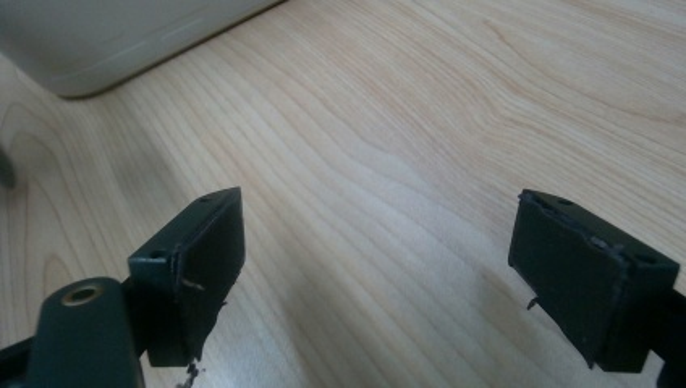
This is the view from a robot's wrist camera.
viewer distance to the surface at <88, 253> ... 0.14 m
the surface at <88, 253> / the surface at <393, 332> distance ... 0.12 m
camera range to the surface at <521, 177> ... 0.13 m
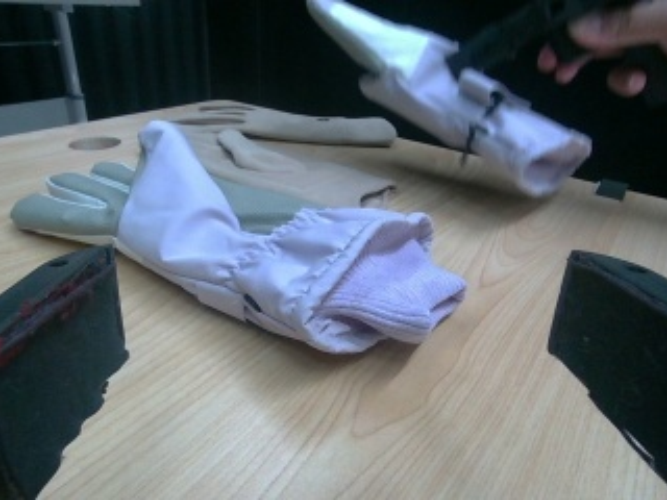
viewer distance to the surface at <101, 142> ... 0.44 m
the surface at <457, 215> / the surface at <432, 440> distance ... 0.21 m
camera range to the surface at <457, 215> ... 0.34 m
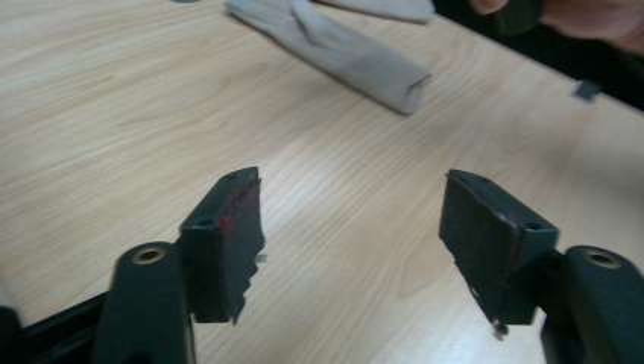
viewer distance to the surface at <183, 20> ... 0.35 m
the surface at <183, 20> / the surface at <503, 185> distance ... 0.35 m
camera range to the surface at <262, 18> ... 0.35 m
